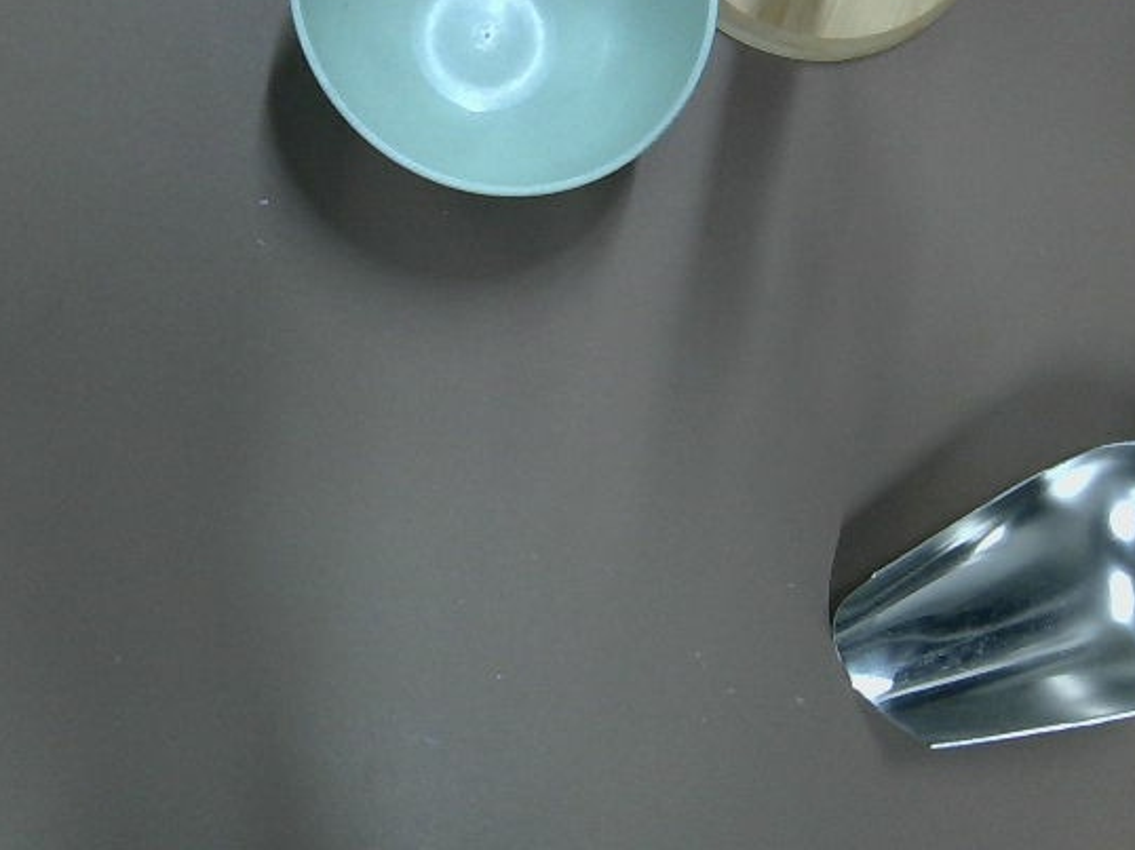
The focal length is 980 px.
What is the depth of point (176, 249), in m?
0.341
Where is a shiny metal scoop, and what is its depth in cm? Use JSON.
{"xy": [1011, 627], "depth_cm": 36.4}
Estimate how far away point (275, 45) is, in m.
0.348
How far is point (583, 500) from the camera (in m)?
0.358
